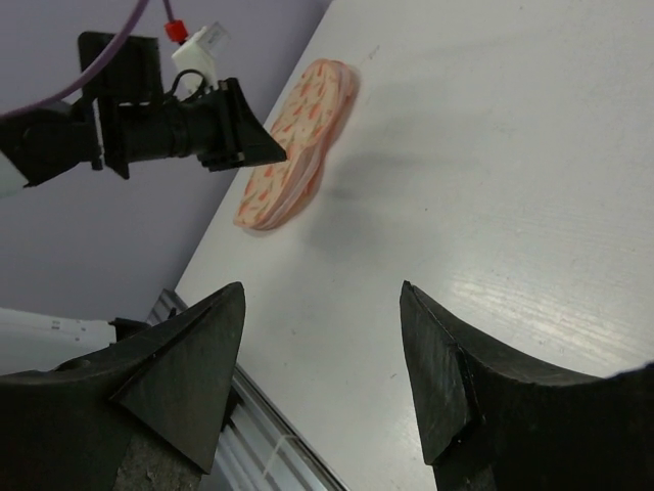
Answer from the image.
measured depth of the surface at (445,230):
41.0cm.
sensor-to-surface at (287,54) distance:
88.4cm.
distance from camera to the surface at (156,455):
7.8cm.
